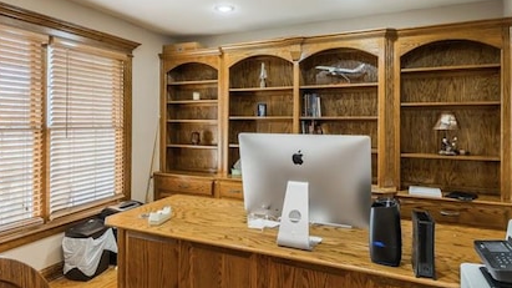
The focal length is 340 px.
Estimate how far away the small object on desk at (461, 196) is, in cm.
310.5
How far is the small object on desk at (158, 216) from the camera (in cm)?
215.6
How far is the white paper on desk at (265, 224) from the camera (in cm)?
209.7
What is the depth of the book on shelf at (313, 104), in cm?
388.9
